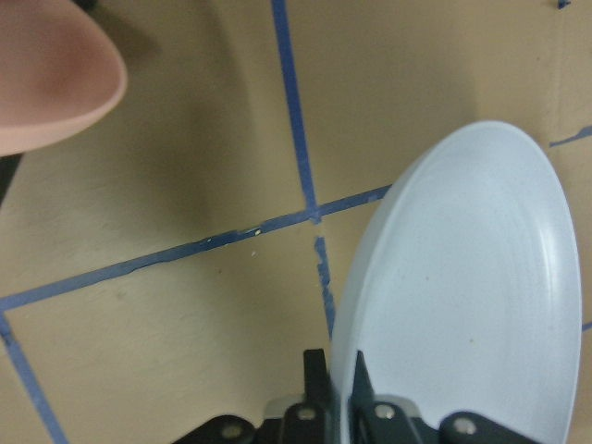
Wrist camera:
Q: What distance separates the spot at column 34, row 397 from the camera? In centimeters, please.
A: 30.5 cm
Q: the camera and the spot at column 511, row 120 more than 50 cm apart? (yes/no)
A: no
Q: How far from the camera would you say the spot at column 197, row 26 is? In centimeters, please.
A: 26.7 cm
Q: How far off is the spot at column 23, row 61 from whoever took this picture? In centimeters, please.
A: 24.4 cm
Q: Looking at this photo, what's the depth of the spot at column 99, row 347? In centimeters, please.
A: 30.8 cm
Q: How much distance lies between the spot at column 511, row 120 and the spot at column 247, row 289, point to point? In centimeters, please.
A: 25.2 cm
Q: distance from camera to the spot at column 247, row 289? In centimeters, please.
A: 32.8 cm
